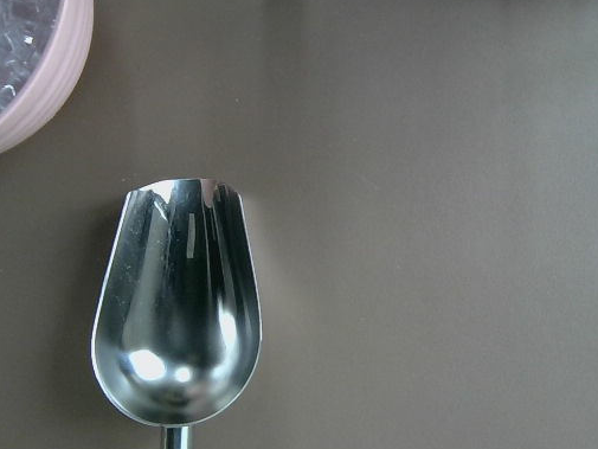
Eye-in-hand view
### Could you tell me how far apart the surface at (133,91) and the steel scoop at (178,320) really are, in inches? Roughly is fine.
6 inches

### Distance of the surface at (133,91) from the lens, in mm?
363 millimeters

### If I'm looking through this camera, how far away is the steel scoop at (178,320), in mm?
327 millimeters

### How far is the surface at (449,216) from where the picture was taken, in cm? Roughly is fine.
34 centimeters

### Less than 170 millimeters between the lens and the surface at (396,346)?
nope

